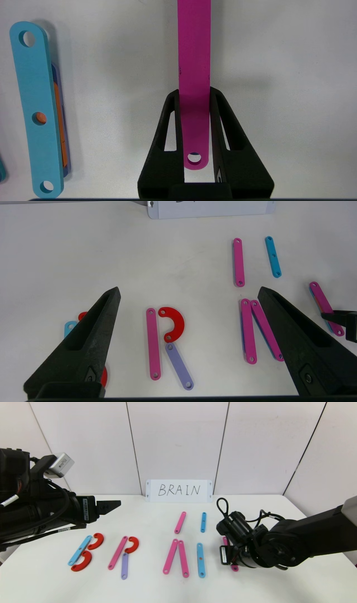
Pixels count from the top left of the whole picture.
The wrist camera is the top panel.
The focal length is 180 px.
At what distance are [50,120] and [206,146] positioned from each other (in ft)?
0.345

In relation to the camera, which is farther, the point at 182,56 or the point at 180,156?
the point at 182,56

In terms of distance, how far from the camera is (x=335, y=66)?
4.89 inches

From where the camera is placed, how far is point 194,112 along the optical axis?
118 millimetres

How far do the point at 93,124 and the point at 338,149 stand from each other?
18.3 cm

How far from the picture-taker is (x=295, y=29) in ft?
0.390

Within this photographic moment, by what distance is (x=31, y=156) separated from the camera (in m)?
0.122

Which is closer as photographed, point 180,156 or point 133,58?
point 180,156

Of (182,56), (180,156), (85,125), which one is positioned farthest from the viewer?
(85,125)

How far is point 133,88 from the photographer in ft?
0.408

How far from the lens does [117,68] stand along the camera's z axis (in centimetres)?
12.1

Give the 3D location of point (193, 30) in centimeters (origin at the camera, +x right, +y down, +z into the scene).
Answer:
(0.8, -4.2, 10.5)

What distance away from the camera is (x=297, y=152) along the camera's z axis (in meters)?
0.136

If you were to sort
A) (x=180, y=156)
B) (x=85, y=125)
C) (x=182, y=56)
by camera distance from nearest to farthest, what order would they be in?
(x=180, y=156), (x=182, y=56), (x=85, y=125)

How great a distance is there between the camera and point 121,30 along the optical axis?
0.117 metres

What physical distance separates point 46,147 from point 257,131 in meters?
0.147

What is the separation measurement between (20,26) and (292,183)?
8.44 inches

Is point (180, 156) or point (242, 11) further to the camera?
point (242, 11)

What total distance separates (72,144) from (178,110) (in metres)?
0.085

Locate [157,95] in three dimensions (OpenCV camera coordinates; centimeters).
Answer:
(-1.6, -0.5, 12.6)

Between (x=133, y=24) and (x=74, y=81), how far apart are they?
55mm

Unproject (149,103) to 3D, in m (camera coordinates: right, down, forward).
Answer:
(-0.021, 0.001, 0.127)

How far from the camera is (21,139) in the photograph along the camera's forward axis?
0.429ft
